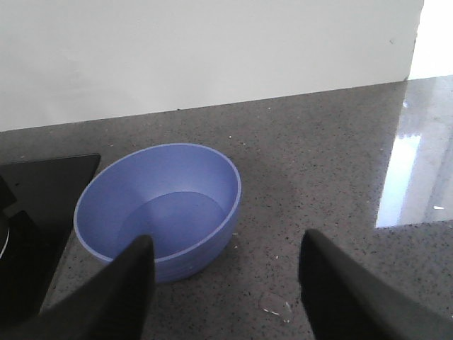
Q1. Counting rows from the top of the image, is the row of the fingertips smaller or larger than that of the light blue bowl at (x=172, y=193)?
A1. larger

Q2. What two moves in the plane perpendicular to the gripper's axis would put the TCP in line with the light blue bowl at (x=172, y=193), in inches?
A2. 2.4 left; 4.0 down

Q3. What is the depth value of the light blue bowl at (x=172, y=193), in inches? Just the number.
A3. 15.6

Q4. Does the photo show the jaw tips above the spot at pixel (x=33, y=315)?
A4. yes

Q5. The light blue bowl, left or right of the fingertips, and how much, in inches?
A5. 2.4 left

